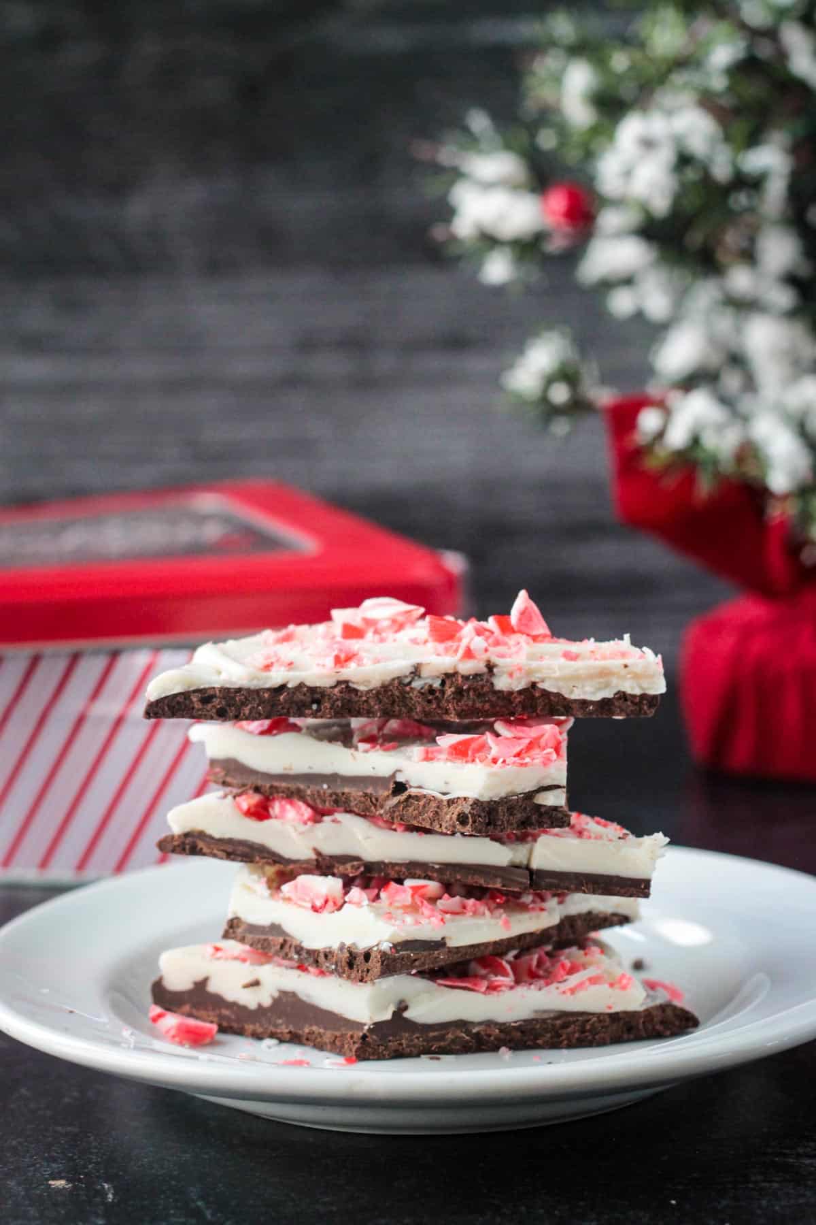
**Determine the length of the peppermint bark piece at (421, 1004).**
110 mm

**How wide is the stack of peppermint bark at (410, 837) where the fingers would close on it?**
100 mm

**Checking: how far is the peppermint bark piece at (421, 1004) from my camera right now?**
489 mm

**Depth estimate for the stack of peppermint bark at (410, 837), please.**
496 mm

